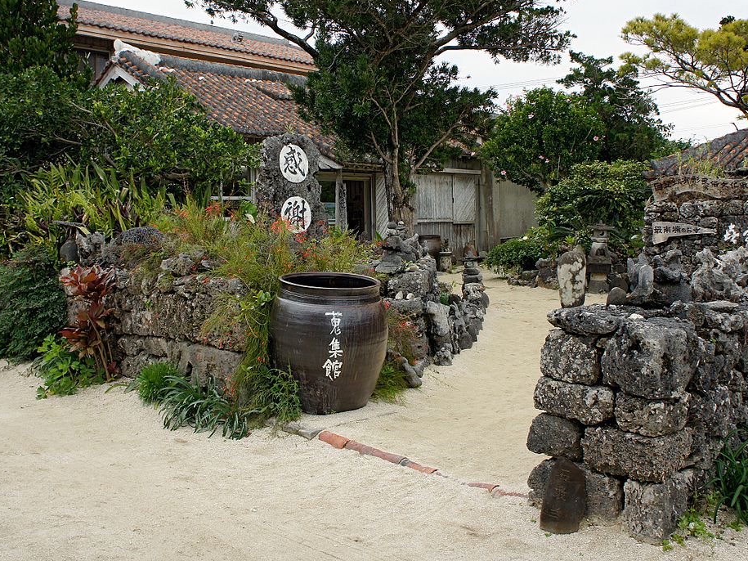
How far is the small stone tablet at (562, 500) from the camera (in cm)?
351.4
